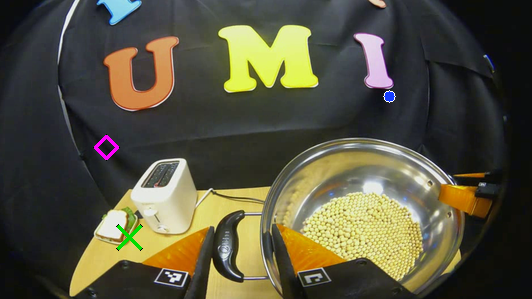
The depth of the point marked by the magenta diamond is 51.2 cm.
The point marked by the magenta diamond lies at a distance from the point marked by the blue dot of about 123.1 cm.
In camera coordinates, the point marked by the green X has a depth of 33.2 cm.
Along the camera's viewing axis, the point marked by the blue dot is 64.8 cm out.
